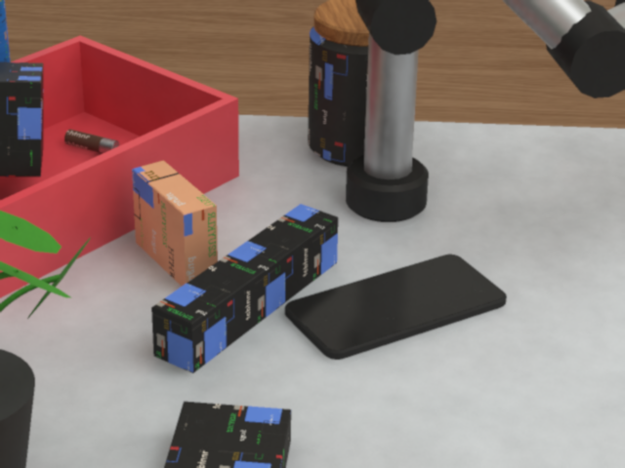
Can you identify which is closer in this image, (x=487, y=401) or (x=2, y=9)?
(x=487, y=401)

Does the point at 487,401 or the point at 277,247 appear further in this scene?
the point at 277,247

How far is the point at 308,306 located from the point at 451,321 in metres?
0.107

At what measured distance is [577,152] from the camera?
134.7cm

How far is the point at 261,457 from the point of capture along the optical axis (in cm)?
92.3

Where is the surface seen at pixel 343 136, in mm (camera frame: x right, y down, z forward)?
(27, -85, 1295)

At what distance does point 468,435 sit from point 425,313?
0.136 meters

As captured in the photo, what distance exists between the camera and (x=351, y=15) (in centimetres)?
127.5

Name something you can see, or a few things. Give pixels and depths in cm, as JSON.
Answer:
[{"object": "phone", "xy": [394, 306], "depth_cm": 110.7}, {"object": "box", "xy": [243, 288], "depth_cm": 106.5}]

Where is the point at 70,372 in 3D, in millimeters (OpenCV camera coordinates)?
(-170, 98, 1043)

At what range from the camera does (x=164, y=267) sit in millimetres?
1159

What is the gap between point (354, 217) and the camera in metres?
1.238

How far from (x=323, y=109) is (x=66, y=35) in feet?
6.610

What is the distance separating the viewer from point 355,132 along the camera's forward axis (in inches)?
50.80

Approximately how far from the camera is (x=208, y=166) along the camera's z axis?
1260mm

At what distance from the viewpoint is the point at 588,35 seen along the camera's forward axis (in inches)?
40.85

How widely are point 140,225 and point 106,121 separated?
0.229 metres

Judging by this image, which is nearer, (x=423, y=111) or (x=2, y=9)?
(x=2, y=9)
